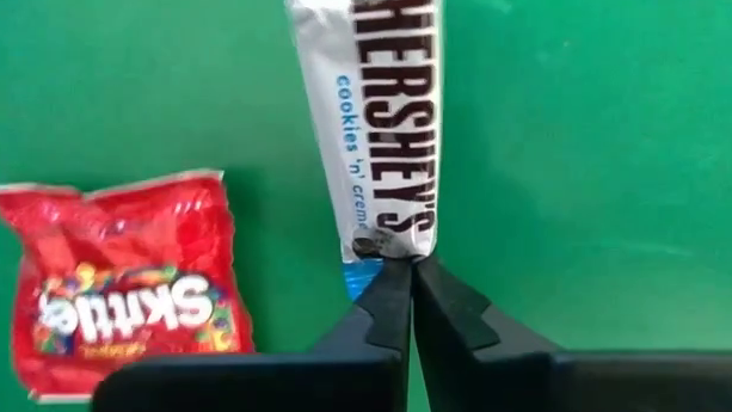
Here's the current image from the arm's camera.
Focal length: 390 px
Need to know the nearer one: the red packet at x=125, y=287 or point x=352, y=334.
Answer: Point x=352, y=334
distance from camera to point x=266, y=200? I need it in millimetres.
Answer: 115 millimetres
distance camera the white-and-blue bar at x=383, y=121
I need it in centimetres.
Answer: 8.0 centimetres
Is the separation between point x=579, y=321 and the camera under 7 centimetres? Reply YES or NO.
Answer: NO
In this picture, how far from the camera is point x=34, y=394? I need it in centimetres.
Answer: 13.0 centimetres
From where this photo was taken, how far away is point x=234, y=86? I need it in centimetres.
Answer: 11.1 centimetres
